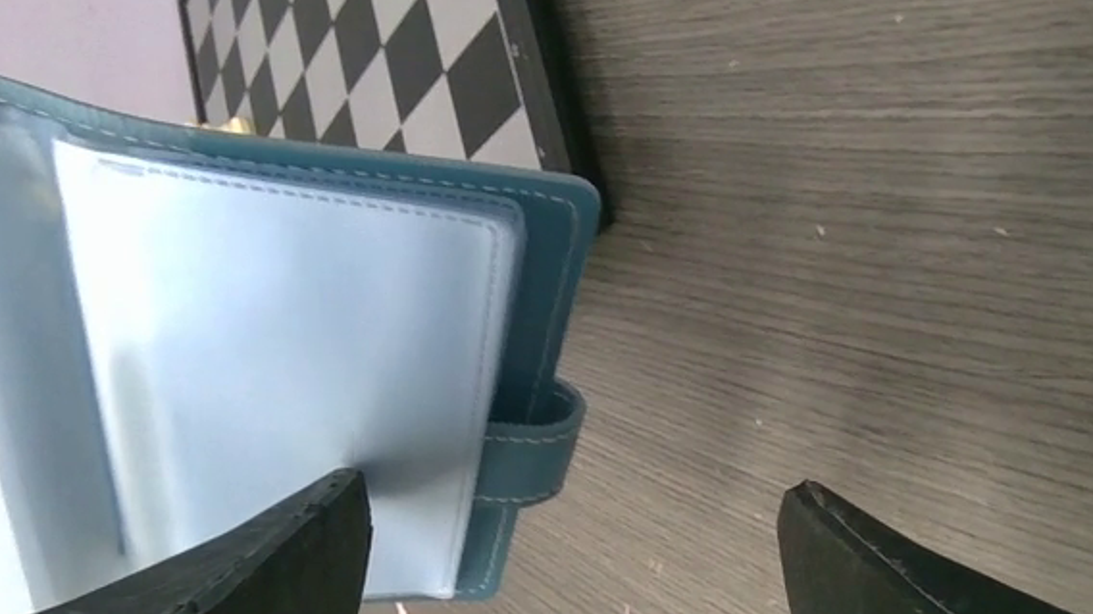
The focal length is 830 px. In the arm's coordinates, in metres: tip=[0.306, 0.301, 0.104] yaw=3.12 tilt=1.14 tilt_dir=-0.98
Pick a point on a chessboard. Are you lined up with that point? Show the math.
Chessboard: pixel (360, 39)
Going straight down, the gripper lands at: (854, 463)
Gap right in the image ≈ -0.209 m
Gap up in the image ≈ 0.157 m
Image right, in the arm's axes = (cos(yaw), sin(yaw)) = (cos(3.12), sin(3.12)) = (-1.000, 0.022)
Image up, in the arm's axes = (-sin(yaw), cos(yaw)) = (-0.022, -1.000)
Move = gap right * image right + gap up * image up = -0.209 * (-1.000, 0.022) + 0.157 * (-0.022, -1.000) = (0.206, -0.162) m
Target = tip + move = (0.306, 0.301) + (0.206, -0.162) = (0.512, 0.139) m
Length of the move = sqrt(0.206^2 + (-0.162)^2) = 0.262 m
Lined up (within 0.02 m)? 0.262 >= 0.02, so no
